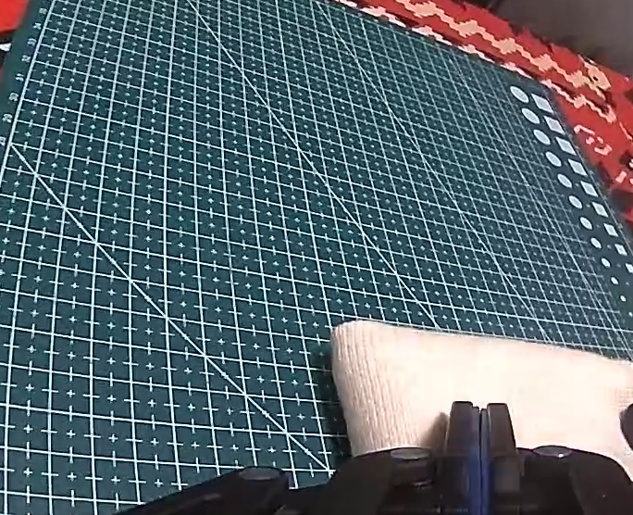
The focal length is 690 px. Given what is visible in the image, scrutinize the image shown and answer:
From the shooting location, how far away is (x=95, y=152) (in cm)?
20.3

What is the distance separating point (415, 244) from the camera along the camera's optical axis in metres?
0.25

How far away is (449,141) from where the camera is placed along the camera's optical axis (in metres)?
0.31

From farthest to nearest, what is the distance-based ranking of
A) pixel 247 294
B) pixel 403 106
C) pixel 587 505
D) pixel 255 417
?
pixel 403 106 > pixel 247 294 > pixel 255 417 > pixel 587 505

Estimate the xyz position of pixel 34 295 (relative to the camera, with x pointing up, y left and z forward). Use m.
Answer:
(-0.009, 0.072, 0.164)

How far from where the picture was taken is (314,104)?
0.27m

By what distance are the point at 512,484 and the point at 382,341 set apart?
8.2 centimetres

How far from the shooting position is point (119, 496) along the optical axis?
14.2 cm

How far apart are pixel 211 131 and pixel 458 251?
0.333 feet

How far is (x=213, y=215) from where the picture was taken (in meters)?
0.21

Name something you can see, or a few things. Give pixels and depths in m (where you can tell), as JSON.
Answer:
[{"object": "cream sweater", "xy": [506, 384]}, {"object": "green cutting mat", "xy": [255, 208], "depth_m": 0.220}]

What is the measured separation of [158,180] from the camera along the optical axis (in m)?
0.21

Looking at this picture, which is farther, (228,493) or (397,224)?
(397,224)

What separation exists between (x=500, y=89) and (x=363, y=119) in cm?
12.5

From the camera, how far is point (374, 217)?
246 mm

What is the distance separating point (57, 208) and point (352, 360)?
0.09 m

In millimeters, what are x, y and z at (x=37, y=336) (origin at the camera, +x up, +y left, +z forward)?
(-18, 68, 157)

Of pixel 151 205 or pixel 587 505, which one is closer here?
pixel 587 505
